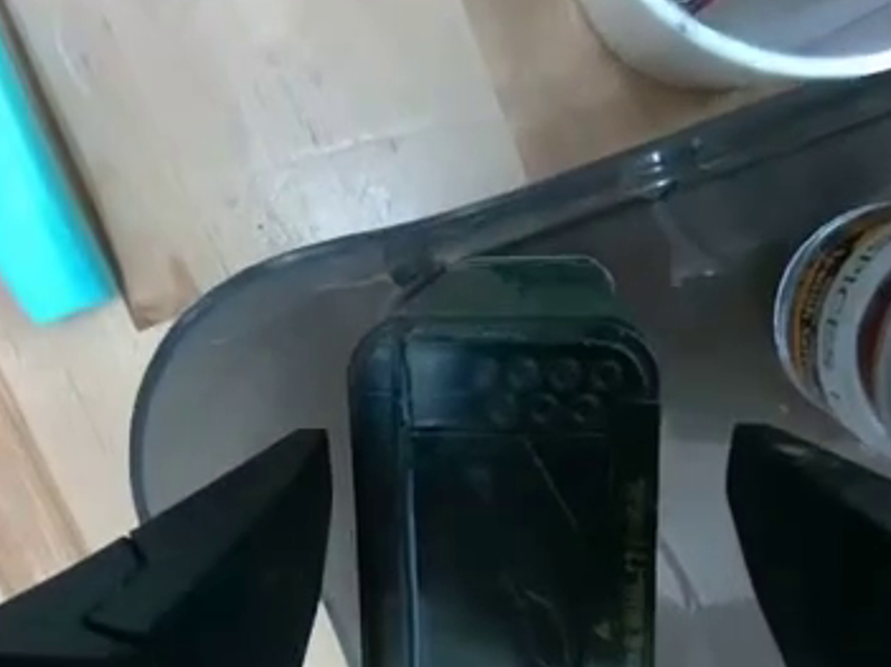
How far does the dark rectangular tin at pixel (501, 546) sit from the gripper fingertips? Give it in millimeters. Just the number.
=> 27
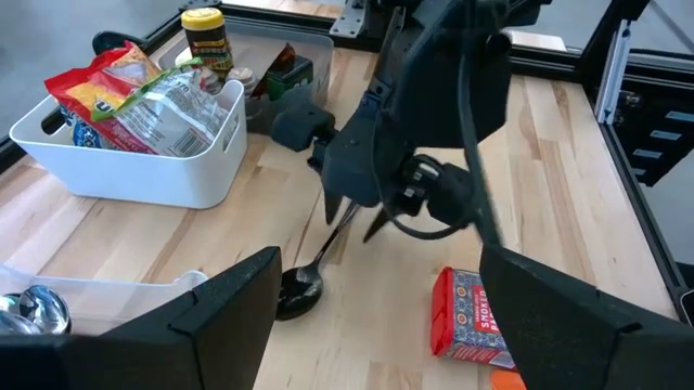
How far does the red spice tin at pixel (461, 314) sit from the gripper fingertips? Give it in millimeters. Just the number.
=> 192
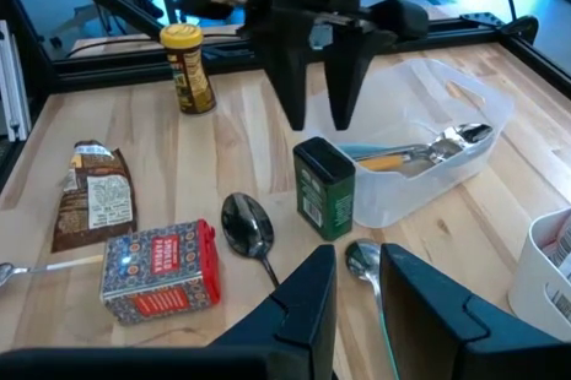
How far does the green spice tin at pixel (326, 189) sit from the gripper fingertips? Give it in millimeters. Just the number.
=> 225
